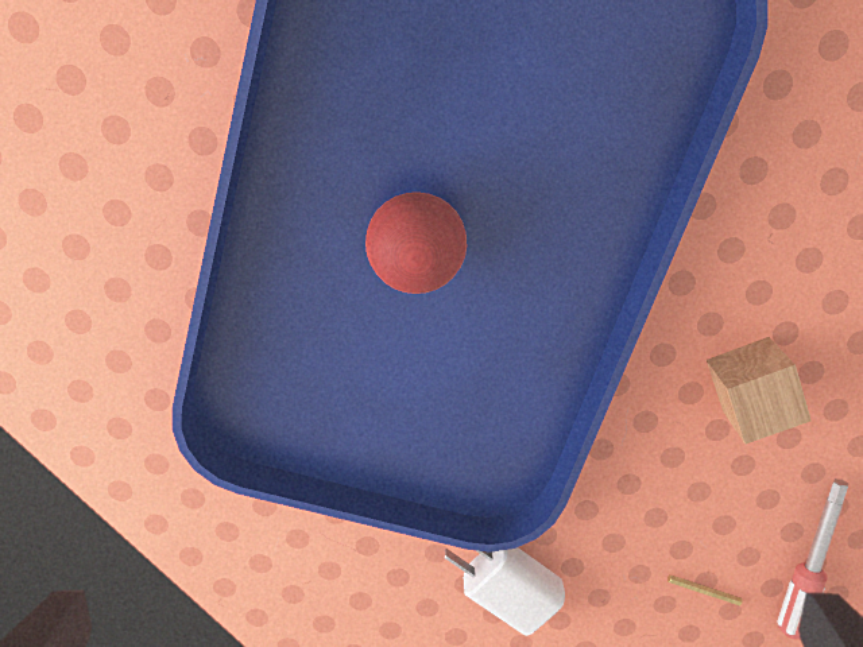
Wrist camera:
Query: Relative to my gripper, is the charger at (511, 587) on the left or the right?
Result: To grasp the charger at (511, 587), the jaws have to slide right.
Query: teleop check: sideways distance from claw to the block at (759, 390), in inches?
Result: The TCP must translate sideways to align with the block at (759, 390), by 5.2 in to the right.
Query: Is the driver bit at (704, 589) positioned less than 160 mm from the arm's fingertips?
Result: no
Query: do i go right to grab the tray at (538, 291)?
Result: yes
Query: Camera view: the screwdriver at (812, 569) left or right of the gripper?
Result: Horizontally, the screwdriver at (812, 569) is offset from the gripper to the right.
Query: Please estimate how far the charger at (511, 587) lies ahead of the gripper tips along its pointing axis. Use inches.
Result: Projected onto the approach axis, the distance from the fingertips to the charger at (511, 587) comes to 8.7 in.
